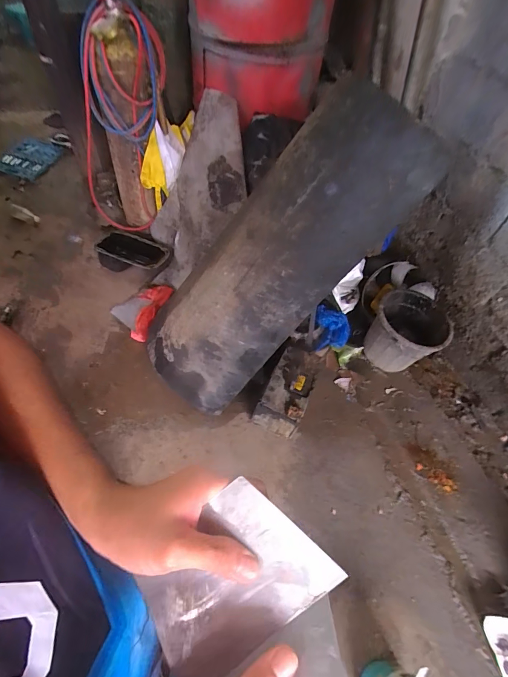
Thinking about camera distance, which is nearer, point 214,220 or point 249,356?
point 249,356

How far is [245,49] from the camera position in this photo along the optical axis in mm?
1117

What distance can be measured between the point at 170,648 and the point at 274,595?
0.291 ft

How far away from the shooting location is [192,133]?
1486mm

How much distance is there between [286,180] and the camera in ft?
3.049

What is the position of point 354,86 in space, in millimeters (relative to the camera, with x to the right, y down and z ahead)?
(225, -563, 773)

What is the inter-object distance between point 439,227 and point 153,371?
1.319 meters

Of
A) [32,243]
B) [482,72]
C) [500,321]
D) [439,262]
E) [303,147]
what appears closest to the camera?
[303,147]

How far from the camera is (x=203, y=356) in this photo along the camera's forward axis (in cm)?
123.2

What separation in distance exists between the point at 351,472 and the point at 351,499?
0.302ft

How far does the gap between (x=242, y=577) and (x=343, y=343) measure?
1255mm

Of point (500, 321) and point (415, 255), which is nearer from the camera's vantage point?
point (500, 321)

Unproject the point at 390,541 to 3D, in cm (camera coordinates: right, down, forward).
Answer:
(46.6, 69.4, 118.5)

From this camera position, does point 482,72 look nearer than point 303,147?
No

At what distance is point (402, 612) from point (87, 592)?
1199 mm

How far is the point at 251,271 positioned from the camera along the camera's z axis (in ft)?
3.361

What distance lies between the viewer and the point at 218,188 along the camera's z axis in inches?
56.06

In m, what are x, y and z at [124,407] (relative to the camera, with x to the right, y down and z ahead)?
(-0.504, 0.270, 1.352)

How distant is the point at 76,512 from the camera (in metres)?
0.257

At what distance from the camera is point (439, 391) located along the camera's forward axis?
5.067 feet

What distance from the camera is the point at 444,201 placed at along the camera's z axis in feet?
4.491

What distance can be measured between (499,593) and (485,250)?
115.5 cm

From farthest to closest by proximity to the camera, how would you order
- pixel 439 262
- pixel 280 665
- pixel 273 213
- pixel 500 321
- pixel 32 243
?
pixel 32 243 → pixel 439 262 → pixel 500 321 → pixel 273 213 → pixel 280 665
